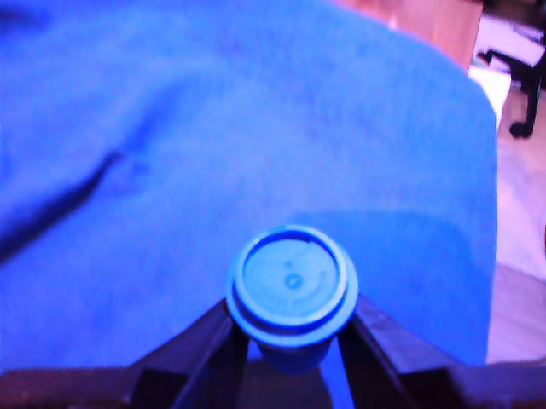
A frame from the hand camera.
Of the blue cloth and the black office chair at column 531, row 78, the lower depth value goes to the blue cloth.
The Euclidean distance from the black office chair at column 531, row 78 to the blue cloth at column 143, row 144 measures 186.6 centimetres.
